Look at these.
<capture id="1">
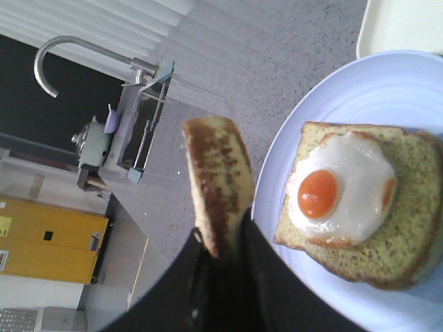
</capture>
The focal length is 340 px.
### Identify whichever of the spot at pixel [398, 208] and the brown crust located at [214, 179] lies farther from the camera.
spot at pixel [398, 208]

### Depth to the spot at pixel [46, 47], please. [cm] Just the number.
109.4

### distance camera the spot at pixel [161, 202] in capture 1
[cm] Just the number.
72.8

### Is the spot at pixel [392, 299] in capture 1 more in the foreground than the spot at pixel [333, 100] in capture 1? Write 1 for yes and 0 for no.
1

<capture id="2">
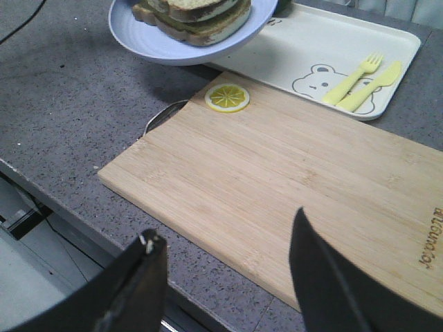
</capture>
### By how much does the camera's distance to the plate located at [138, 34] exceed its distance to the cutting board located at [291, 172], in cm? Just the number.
10.7

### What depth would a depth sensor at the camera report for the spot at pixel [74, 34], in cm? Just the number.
60.0

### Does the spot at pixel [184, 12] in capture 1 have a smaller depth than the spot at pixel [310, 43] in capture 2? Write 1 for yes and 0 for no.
0

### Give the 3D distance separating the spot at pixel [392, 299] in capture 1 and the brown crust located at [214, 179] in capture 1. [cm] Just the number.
18.6

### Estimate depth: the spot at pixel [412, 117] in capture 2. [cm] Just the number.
44.8

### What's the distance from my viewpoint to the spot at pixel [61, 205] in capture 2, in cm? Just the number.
35.1

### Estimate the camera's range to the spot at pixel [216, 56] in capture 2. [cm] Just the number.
39.9

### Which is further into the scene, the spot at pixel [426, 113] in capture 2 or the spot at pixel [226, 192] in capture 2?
spot at pixel [426, 113] in capture 2

